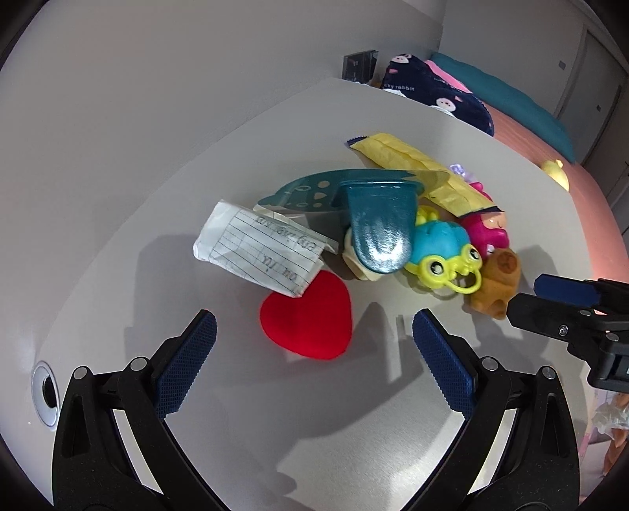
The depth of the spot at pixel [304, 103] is 27.9 centimetres.
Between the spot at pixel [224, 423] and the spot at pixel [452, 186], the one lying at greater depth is the spot at pixel [452, 186].
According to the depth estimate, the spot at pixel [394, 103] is 29.7 centimetres from the camera.
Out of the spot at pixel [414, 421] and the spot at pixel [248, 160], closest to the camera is the spot at pixel [414, 421].
